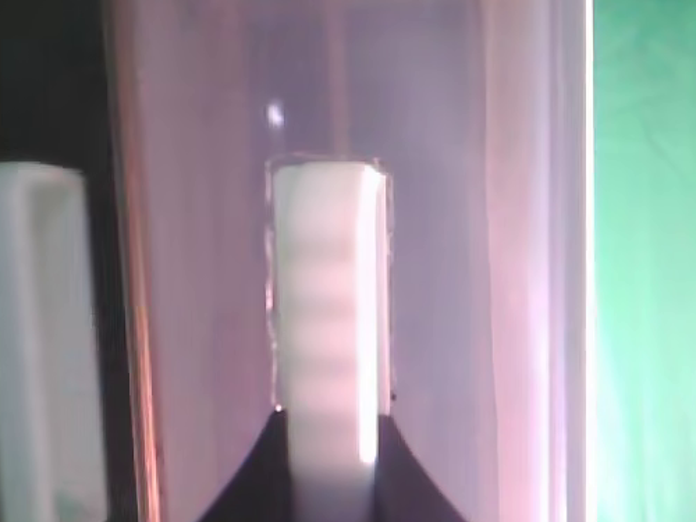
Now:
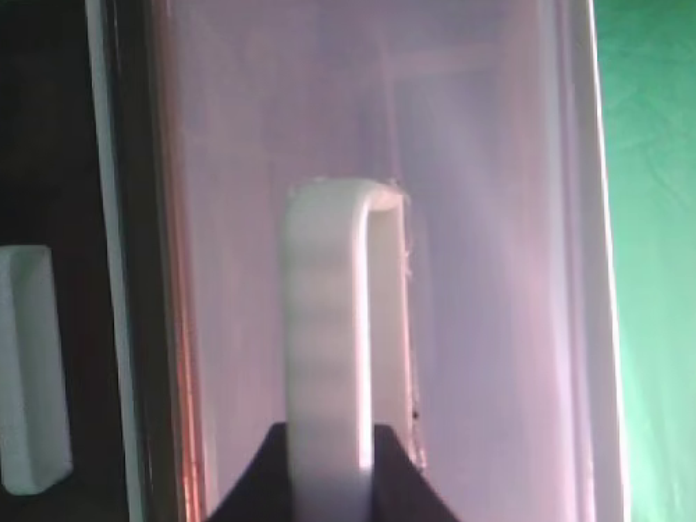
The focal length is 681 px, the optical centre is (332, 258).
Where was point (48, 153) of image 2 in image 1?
out of view
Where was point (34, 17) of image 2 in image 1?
out of view
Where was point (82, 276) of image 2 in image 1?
out of view
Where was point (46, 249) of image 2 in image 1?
out of view
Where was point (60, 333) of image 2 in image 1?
out of view
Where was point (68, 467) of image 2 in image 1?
out of view
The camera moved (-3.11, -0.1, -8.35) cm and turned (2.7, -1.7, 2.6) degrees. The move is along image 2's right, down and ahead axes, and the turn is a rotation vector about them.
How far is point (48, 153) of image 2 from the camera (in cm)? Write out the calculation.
Match in image 1: out of view, so can't triangulate
Estimated depth ≈ 30.4 cm
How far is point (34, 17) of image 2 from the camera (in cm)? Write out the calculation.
Match in image 1: out of view, so can't triangulate
Estimated depth ≈ 30.8 cm
